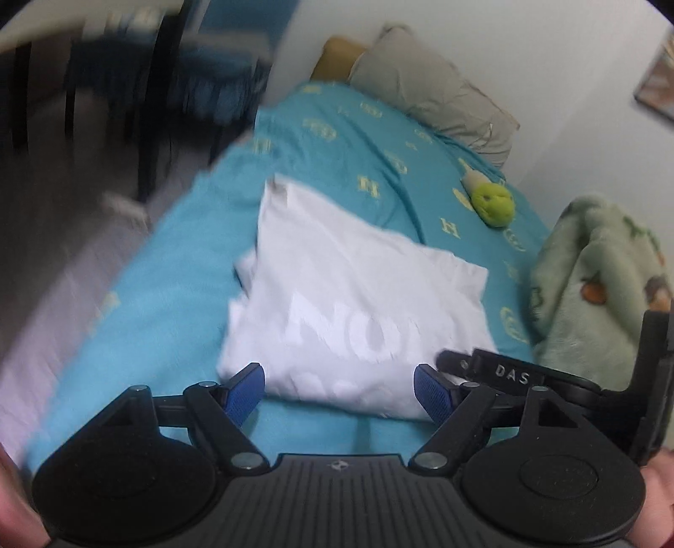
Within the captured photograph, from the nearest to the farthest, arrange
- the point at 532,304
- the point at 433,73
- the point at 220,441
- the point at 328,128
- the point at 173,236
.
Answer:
the point at 220,441 < the point at 173,236 < the point at 532,304 < the point at 328,128 < the point at 433,73

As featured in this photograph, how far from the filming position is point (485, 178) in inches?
29.23

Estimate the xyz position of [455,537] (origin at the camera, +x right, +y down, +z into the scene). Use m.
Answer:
(0.019, 0.040, 0.037)

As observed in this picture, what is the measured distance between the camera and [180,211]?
31.9 cm

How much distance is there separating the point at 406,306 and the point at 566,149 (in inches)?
55.92

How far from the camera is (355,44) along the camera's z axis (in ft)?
3.043

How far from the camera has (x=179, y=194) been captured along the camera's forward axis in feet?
2.843

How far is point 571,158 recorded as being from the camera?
3.340 ft

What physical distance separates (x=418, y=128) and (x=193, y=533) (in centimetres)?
114.2

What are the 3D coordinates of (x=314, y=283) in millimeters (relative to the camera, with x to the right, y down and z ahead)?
(-19, -7, 236)

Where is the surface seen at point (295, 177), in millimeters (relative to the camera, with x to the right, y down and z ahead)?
(-62, -161, 410)

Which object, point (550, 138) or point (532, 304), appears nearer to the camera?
point (532, 304)

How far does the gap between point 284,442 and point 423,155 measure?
2.573 ft

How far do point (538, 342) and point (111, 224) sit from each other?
3.428 feet

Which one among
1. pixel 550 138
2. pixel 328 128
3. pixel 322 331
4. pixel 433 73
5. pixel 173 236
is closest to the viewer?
pixel 322 331

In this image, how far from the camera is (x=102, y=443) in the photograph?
5.3 centimetres

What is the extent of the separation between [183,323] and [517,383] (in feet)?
0.781

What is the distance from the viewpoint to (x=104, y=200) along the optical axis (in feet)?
2.198

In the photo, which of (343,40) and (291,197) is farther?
(343,40)

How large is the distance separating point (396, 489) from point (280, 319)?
165mm

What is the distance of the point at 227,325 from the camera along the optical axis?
237 mm

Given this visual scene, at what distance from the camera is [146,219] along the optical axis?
722 mm

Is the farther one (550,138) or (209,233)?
(550,138)
